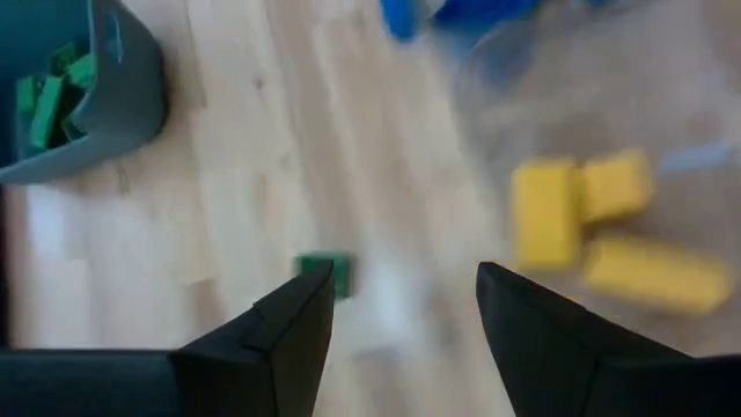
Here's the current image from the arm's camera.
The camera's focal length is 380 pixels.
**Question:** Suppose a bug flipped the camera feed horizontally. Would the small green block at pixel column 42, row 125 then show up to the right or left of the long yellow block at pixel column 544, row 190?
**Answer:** right

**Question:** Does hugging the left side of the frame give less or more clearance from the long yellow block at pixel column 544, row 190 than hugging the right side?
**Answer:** more

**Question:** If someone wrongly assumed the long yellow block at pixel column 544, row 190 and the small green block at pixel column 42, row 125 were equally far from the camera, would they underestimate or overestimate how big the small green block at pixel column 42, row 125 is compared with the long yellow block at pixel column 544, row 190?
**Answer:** underestimate

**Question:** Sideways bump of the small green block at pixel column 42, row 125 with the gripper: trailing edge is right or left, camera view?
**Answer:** right

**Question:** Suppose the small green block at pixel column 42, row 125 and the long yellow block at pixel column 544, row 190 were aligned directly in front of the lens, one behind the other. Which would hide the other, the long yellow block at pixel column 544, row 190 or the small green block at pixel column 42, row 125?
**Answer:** the long yellow block

